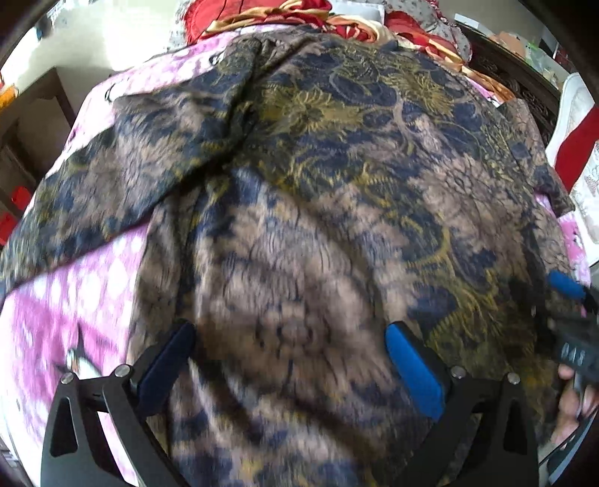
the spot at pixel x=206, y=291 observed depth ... 11.0 centimetres
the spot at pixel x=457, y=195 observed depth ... 14.5 centimetres
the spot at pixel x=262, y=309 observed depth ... 11.0 centimetres
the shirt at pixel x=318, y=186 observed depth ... 14.2 centimetres
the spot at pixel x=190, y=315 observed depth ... 10.6 centimetres
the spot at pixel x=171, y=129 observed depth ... 12.2 centimetres
